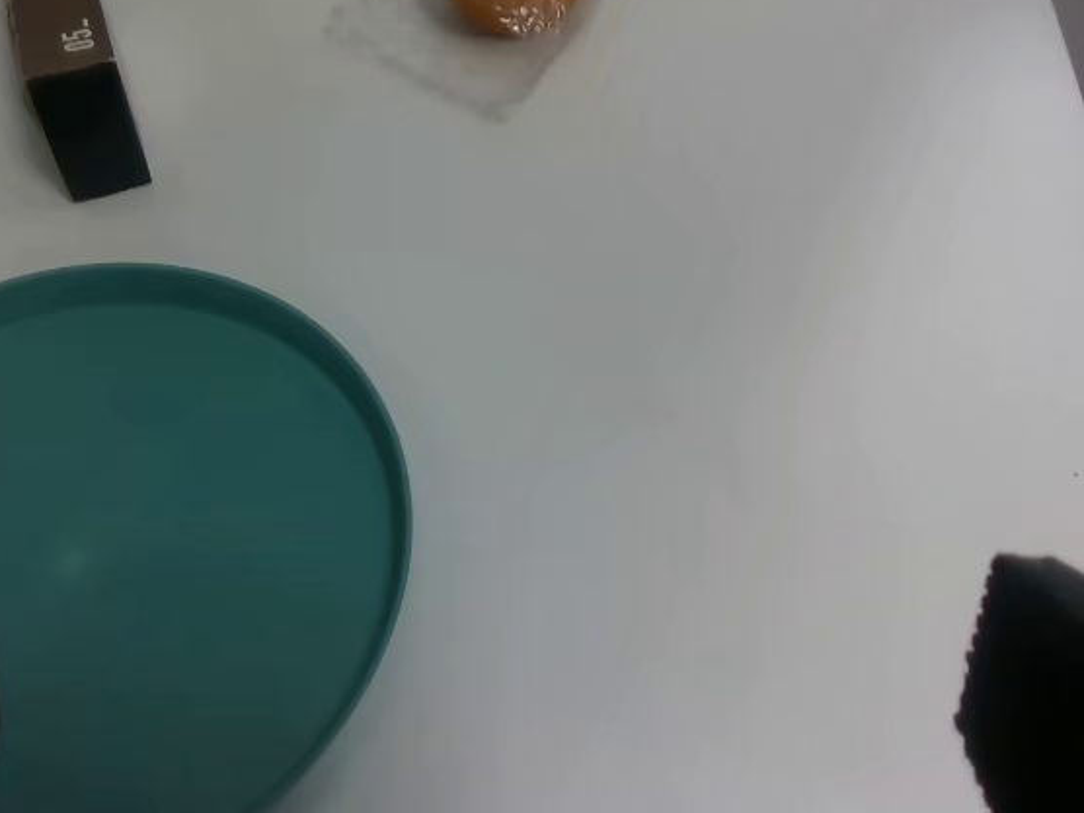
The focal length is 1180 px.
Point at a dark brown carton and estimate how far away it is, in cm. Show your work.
Position in the image: (67, 67)
Edges: (14, 45), (104, 21)
Size in the image = sqrt((104 - 14)**2 + (45 - 21)**2) = 93 px
Physical size ~ 3.4 cm
Depth = focal length * physical size / size in the image = 1180 * 3.4 / 93 = 43.1 cm
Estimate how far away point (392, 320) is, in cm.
45.9
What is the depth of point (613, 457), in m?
0.423
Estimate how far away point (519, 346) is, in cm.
45.1
